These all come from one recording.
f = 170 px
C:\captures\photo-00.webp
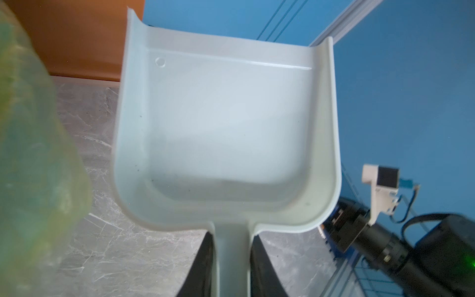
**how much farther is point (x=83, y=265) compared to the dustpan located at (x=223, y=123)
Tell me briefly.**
By about 0.159 m.

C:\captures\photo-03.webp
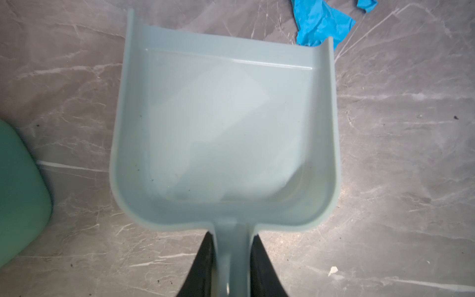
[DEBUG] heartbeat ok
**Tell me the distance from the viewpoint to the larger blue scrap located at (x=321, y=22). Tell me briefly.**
It's about 0.200 m away.

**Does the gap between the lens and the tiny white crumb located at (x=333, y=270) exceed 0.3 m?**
no

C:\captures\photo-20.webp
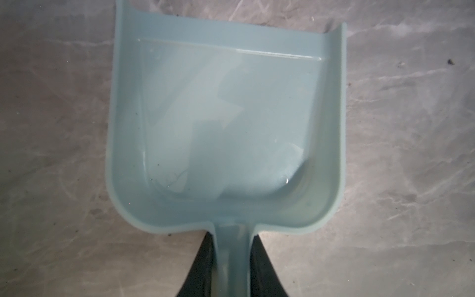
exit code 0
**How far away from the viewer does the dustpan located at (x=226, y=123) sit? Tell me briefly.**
Close to 0.105 m.

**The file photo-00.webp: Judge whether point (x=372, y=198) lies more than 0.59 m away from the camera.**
no

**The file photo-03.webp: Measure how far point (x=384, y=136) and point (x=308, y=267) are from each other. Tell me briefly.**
About 0.172 m.

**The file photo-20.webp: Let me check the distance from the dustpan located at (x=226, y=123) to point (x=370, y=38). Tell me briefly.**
About 0.112 m.

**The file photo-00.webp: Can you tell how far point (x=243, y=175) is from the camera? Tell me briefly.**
Around 0.118 m.

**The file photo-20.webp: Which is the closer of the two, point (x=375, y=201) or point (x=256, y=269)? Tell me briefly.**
That would be point (x=256, y=269).

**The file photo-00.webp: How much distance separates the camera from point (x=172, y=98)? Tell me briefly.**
Looks like 0.118 m.

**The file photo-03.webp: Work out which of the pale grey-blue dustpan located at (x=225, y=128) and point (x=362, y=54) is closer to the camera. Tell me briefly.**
It's the pale grey-blue dustpan located at (x=225, y=128).

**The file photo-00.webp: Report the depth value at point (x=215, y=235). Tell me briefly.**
The depth is 0.079 m.

